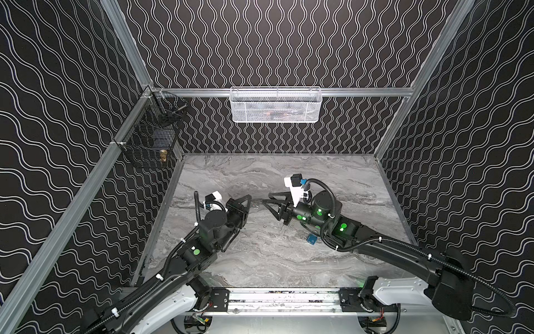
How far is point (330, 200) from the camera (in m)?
0.48
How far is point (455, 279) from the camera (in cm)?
40.8
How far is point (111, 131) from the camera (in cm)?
72.1
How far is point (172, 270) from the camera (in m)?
0.50
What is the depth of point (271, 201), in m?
0.62
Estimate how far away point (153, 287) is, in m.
0.47
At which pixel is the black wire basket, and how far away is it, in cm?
(149, 140), 94.3 cm
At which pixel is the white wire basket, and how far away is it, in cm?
(274, 105), 61.5 cm
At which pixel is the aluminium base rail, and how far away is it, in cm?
(225, 301), 75.4 cm
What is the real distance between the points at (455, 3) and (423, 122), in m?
0.41
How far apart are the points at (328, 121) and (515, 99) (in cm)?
64.7
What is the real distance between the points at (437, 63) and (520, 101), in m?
0.39
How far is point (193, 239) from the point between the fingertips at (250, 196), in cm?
23.1
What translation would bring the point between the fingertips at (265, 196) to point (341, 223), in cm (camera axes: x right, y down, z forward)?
21.1, 6.5, -8.8
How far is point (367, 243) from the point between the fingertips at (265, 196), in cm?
31.2
